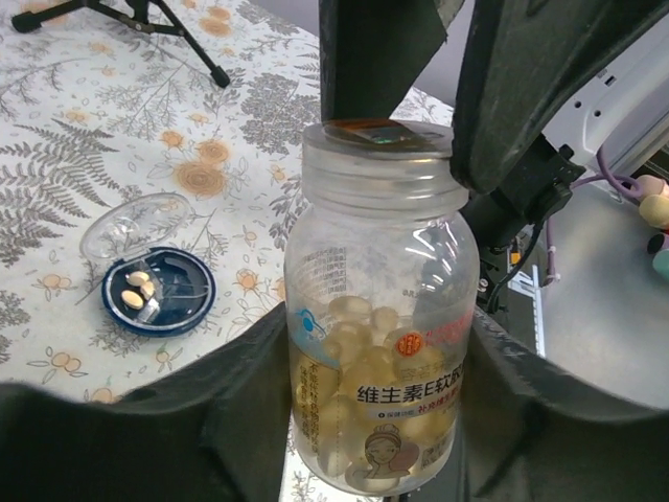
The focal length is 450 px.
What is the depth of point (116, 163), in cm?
39.1
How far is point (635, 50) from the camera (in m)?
0.366
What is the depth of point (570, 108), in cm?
39.7
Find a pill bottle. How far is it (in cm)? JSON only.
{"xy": [383, 258], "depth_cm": 9.8}
